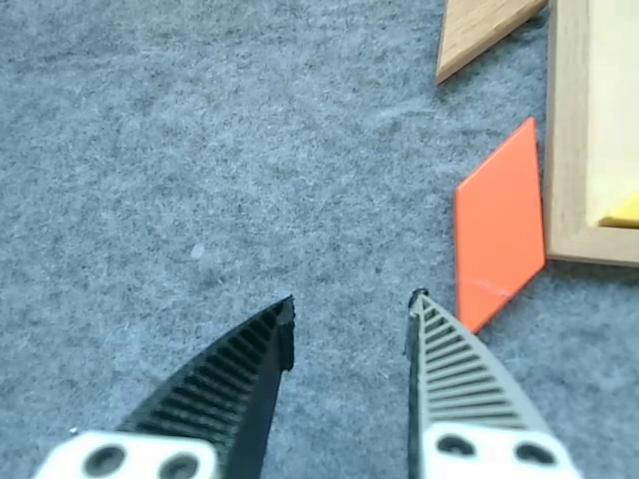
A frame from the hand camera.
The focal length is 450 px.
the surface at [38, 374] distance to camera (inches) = 6.4
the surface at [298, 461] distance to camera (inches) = 5.6
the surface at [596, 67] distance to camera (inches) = 5.7
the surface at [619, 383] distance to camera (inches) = 5.1
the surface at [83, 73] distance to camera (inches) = 7.4
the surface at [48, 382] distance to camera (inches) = 6.3
